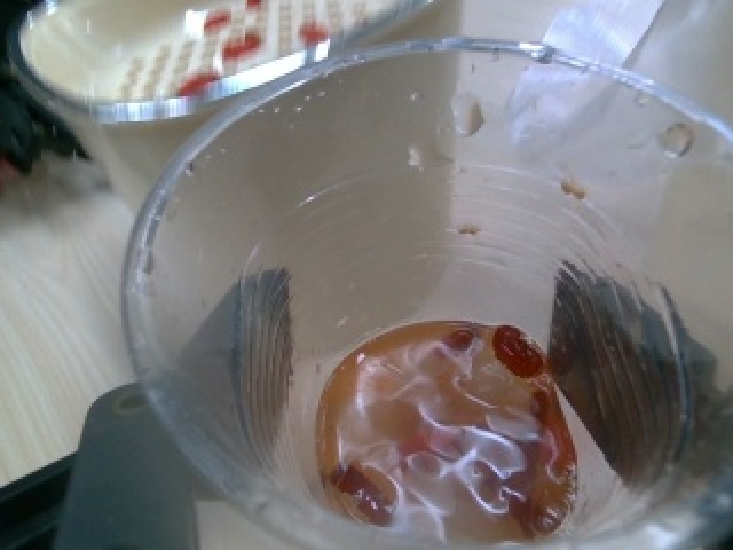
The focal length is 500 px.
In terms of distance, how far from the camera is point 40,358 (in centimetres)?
24.8

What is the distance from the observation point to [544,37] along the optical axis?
1.319ft

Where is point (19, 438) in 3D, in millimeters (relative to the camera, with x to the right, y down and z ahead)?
(-151, 71, 219)

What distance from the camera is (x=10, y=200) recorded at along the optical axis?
1.128 feet

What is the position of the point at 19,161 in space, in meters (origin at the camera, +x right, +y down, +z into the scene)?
(-0.202, -0.066, 0.292)

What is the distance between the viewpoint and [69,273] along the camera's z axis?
0.936 feet

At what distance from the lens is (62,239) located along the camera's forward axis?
0.307m

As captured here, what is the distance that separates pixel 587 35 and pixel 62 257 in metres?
0.410

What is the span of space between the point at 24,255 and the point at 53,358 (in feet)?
0.307

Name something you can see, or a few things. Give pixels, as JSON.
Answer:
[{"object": "clear plastic cup", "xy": [482, 299]}]

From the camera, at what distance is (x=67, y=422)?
0.221 metres

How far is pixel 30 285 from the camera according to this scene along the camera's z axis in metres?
0.284

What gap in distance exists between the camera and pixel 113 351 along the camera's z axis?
24.2 centimetres
